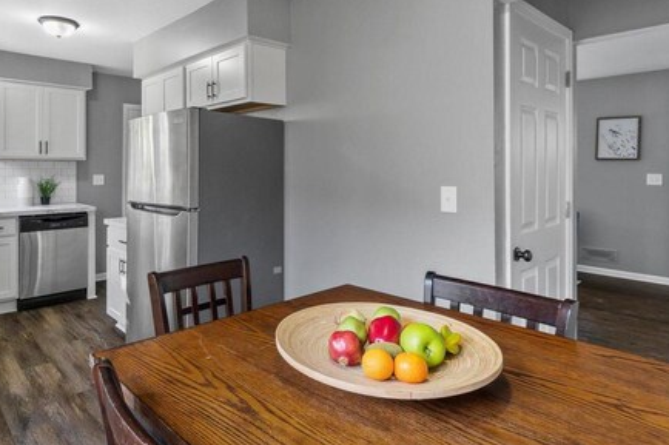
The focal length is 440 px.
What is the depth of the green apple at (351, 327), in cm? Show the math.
Edge pixels: (338, 321), (367, 335)
Actual size: about 7.7 cm
Size in the image = sqrt((367 - 338)^2 + (335 - 321)^2) = 32 px
Distance = focal length * actual size / size in the image = 440 * 7.7 / 32 = 105.9 cm
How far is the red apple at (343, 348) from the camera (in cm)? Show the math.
Edge pixels: (345, 330), (345, 366)
Actual size: about 8.2 cm
Size in the image = 366 - 330 = 36 px
Distance = focal length * actual size / size in the image = 440 * 8.2 / 36 = 100.2 cm
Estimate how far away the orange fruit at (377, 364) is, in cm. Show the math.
Edge pixels: (377, 348), (377, 381)
Actual size: about 6.9 cm
Size in the image = 381 - 348 = 33 px
Distance = focal length * actual size / size in the image = 440 * 6.9 / 33 = 92.0 cm
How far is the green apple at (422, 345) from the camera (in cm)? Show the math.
Edge pixels: (402, 329), (445, 356)
Actual size: about 11.2 cm
Size in the image = sqrt((445 - 402)^2 + (356 - 329)^2) = 51 px
Distance = focal length * actual size / size in the image = 440 * 11.2 / 51 = 96.6 cm
